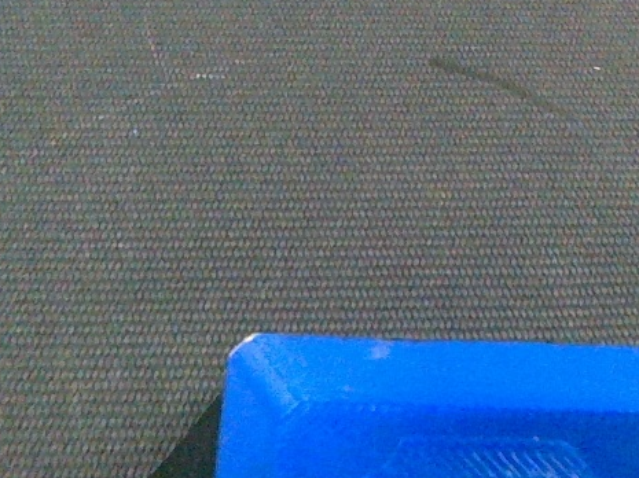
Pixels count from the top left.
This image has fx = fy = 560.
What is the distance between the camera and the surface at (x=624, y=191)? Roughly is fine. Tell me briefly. About 130 mm.
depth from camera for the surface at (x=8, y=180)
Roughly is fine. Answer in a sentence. The surface at (x=8, y=180) sits about 135 mm away.
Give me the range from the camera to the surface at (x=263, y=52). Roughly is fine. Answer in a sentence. It's 149 mm away.
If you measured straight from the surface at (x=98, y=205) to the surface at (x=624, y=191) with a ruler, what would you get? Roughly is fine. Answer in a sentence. I'd say 125 mm.
